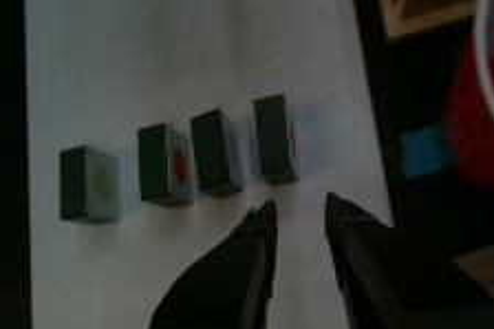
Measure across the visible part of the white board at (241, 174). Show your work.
Real span ≈ 27.0 cm
Endpoints: (29, 179), (382, 171)
Span in the image = √((382 − 29)² + (179 − 171)²) = 353 px
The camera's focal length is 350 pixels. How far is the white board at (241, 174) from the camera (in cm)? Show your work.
Depth = focal length × real span ÷ span in the image = 350 × 27.0 ÷ 353 = 26.8 cm
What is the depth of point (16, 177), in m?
0.271
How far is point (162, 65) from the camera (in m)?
0.268
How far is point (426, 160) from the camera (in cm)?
23.1
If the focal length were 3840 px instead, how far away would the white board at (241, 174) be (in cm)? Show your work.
Depth = focal length × real span ÷ span in the image = 3840 × 27.0 ÷ 353 = 293.7 cm
